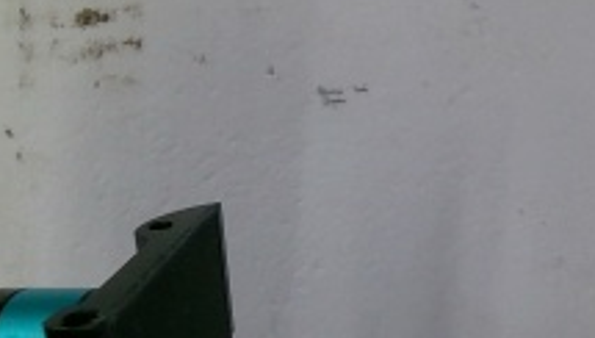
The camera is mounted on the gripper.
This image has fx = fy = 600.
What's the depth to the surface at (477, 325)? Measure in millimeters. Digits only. 183
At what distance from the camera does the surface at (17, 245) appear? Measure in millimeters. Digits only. 208
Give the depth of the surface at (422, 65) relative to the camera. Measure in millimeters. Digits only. 195
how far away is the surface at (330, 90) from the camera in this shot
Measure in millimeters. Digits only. 198
